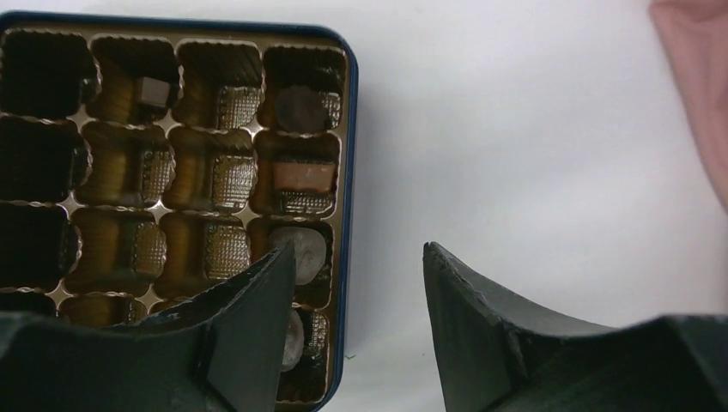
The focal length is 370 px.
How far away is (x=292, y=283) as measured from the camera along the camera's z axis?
13.9 cm

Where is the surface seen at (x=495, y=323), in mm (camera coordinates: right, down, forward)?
(25, 22, 70)

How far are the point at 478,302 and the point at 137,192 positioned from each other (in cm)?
21.1

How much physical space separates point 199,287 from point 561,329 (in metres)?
0.18

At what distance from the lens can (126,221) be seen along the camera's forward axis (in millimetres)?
210

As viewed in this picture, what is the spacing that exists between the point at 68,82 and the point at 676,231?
0.38 m

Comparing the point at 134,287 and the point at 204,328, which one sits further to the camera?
the point at 134,287

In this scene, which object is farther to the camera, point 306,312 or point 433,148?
point 433,148

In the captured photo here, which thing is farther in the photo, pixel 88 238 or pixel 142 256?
pixel 142 256

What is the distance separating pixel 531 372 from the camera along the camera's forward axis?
0.178 ft

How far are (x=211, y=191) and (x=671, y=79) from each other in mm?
297

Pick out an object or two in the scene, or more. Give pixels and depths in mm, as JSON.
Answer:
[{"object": "box", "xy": [348, 172], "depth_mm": 174}]

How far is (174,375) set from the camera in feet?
0.18

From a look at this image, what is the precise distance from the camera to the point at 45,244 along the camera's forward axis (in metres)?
0.20

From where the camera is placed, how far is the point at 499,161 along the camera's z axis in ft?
0.76

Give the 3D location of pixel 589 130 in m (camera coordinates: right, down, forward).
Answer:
(0.143, -0.048, 0.233)

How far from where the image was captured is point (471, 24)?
0.24 meters

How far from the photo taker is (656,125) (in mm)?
233
